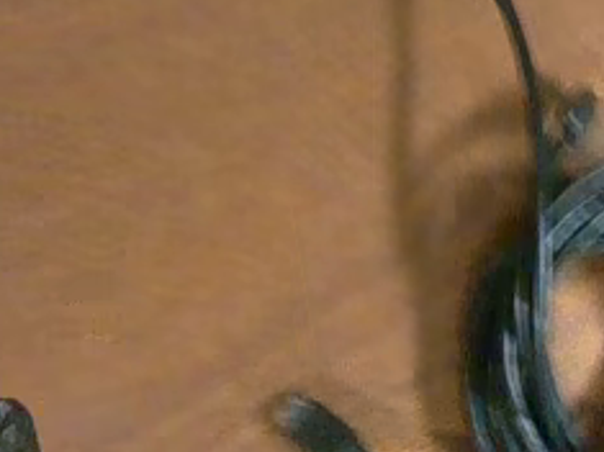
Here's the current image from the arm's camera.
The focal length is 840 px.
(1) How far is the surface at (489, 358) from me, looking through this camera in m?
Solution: 0.283 metres
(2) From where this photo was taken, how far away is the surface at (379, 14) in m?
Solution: 0.315 metres
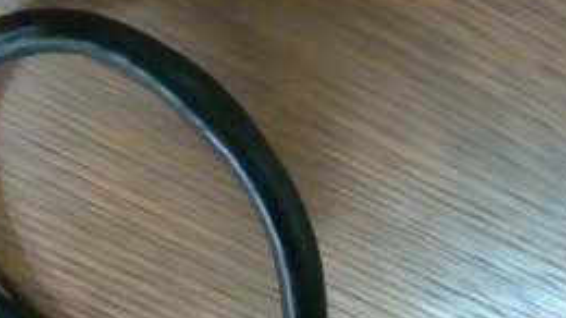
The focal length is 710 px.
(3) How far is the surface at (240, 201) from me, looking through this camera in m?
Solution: 0.112 metres
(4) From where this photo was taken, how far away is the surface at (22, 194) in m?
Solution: 0.118 metres
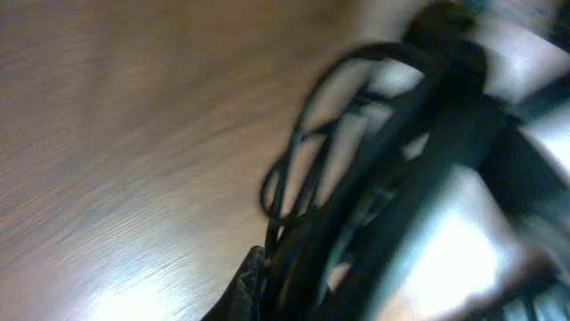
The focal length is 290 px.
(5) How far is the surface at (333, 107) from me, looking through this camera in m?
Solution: 0.216 metres
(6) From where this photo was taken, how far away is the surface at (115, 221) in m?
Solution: 0.213 metres
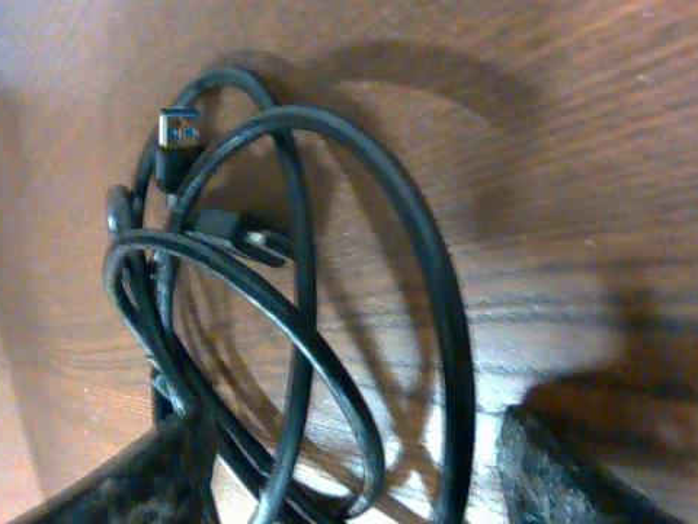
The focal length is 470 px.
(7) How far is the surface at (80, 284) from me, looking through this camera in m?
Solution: 0.336 metres
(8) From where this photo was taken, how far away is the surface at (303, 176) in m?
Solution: 0.127 metres
